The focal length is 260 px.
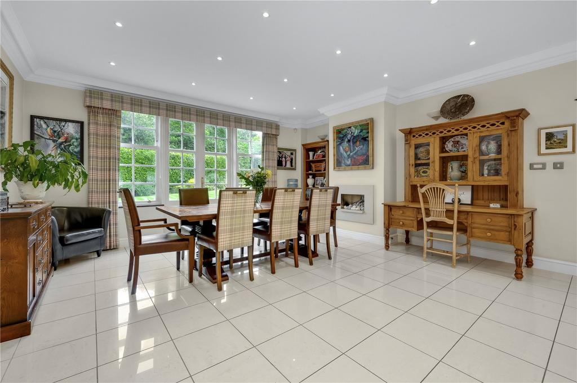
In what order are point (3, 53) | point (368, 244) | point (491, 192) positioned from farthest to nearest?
point (368, 244) → point (491, 192) → point (3, 53)

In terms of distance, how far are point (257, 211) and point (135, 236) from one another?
4.26 feet

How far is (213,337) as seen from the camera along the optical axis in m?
1.78

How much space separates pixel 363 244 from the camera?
14.7 ft

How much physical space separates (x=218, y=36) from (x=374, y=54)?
6.22 feet

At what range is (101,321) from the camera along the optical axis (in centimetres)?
198

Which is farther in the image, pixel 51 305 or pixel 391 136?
pixel 391 136

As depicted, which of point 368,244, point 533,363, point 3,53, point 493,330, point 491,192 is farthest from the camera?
point 368,244

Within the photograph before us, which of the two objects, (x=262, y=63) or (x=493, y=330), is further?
(x=262, y=63)

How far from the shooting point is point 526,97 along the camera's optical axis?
11.1 feet

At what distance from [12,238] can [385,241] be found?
167 inches

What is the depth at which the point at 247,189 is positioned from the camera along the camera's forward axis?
2.66m

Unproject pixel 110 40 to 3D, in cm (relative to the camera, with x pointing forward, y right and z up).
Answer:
(291, -202, 171)

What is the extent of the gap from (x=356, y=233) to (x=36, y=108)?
5.51m

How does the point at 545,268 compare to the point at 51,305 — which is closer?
the point at 51,305

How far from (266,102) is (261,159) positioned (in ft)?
4.90

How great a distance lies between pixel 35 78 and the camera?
12.0 feet

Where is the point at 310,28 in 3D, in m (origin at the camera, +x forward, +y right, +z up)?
(2.70, 0.23, 1.71)

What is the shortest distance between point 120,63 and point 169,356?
3.67 m

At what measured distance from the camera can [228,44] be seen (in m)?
2.99

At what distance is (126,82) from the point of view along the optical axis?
4129mm

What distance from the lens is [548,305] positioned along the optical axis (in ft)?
7.40

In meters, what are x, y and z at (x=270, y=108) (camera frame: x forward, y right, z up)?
(5.62, -0.39, 1.81)
